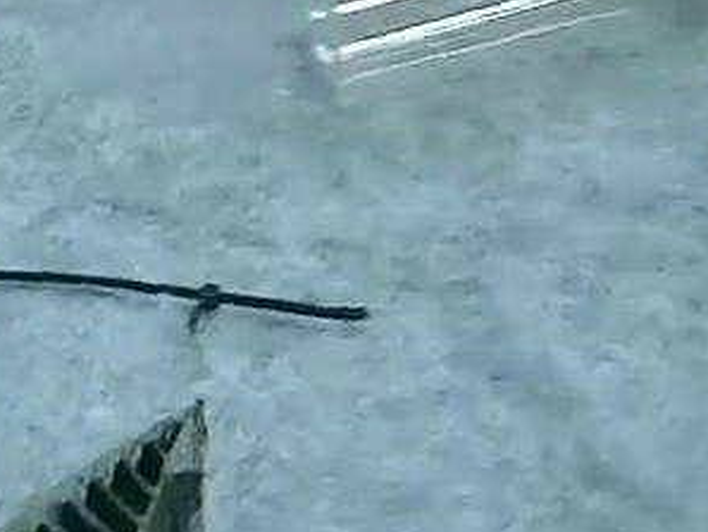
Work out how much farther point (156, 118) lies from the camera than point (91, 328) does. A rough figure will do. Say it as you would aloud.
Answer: thirty-five millimetres
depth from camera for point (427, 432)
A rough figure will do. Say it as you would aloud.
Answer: two hundred twelve millimetres
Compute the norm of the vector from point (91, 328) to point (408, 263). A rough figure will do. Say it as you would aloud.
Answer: seventy millimetres
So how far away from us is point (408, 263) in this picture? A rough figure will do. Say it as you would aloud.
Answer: two hundred thirty-six millimetres
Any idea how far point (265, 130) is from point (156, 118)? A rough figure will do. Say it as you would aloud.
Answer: twenty-eight millimetres
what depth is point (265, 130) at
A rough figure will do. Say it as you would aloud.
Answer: two hundred sixty millimetres
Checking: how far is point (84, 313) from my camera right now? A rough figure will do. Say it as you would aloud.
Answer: two hundred thirty-one millimetres
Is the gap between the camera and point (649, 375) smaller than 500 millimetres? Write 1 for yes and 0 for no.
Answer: 1
